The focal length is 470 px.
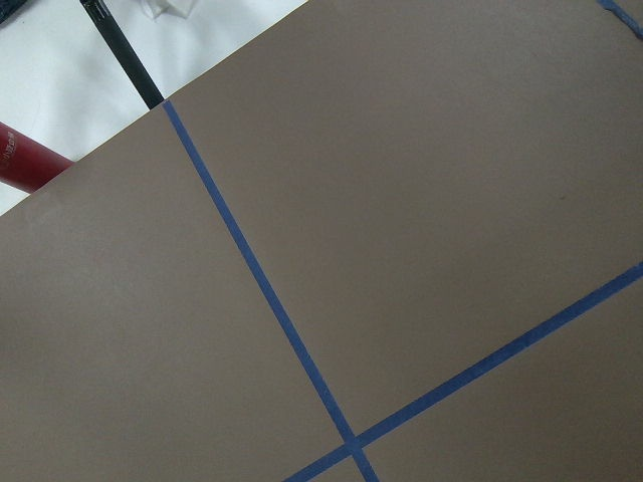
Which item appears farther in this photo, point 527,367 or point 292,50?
point 292,50

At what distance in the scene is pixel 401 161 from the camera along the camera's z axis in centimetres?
43.0

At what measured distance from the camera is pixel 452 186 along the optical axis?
1.356 feet

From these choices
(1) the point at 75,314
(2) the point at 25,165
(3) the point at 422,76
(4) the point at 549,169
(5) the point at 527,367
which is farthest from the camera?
(2) the point at 25,165

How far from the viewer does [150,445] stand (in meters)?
0.423

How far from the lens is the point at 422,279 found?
400 mm

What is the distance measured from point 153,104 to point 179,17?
6.52 inches

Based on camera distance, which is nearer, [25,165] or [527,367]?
[527,367]

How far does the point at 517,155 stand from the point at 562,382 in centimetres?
19.0

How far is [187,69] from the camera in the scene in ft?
2.084

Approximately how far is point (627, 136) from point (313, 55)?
297 millimetres

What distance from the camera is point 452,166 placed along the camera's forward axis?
0.418 metres

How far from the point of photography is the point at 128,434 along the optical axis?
1.411 feet

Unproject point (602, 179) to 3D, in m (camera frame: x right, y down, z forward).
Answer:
(0.232, -0.053, 0.385)

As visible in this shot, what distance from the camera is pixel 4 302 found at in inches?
19.59

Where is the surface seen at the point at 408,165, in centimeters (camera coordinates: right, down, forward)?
(7.9, -7.2, 42.8)

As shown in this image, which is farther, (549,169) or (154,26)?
(154,26)

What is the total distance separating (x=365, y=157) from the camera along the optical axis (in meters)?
0.440

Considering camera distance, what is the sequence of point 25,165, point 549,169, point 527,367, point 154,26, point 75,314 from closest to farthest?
point 527,367 < point 549,169 < point 75,314 < point 25,165 < point 154,26

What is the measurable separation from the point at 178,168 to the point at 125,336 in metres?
0.177

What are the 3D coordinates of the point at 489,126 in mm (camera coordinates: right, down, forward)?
(150, -106, 418)

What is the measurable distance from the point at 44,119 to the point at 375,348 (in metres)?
0.604

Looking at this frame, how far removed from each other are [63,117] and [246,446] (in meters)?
0.549
